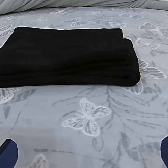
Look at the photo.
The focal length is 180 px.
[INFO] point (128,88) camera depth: 31 centimeters
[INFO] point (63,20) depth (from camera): 69 centimeters
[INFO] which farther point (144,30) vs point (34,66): point (144,30)
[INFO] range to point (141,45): 46 centimeters
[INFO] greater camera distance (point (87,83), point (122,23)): point (122,23)
